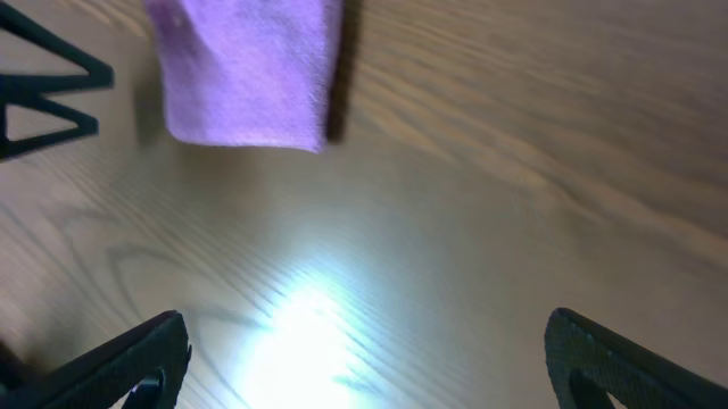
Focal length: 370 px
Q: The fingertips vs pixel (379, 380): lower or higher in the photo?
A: The fingertips are higher in the photo.
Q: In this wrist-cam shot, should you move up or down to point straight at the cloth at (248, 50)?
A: That's a move up.
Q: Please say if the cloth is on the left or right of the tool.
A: Hmm, left.
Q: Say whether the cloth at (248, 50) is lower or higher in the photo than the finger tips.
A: In the photo, the cloth at (248, 50) appears higher than the finger tips.
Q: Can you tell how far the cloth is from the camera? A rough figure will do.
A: 28 cm from the camera.
